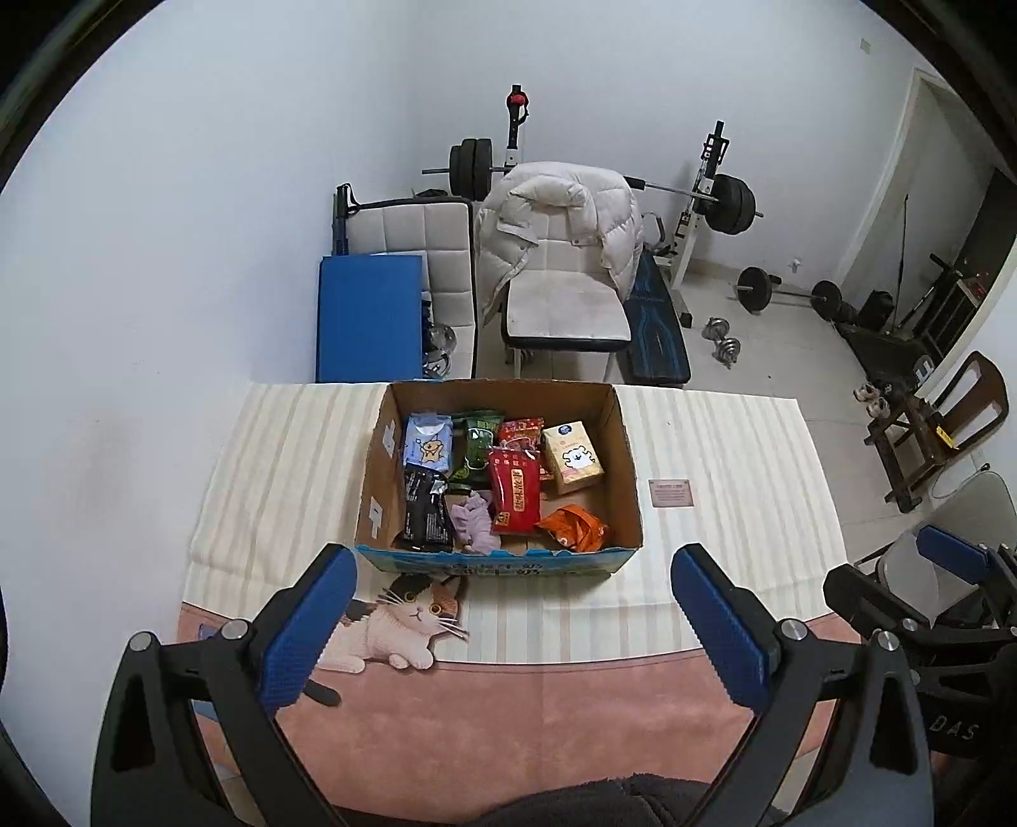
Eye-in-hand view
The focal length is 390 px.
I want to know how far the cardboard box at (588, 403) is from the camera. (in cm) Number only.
55.7
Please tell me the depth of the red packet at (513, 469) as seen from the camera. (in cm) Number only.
49.8
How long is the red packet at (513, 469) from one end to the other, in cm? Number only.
10.8
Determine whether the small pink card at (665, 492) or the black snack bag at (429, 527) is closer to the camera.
black snack bag
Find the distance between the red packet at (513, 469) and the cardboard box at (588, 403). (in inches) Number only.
6.0
